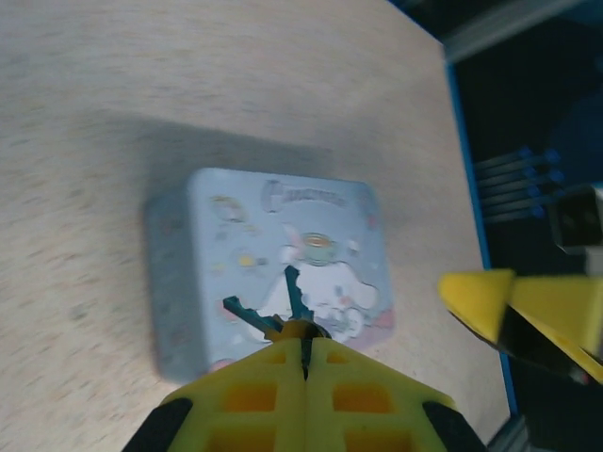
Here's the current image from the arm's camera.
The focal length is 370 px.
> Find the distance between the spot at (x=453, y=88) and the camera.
approx. 74.9 centimetres
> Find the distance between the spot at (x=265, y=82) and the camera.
approx. 35.5 centimetres
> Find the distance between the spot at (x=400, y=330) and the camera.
approx. 44.1 centimetres
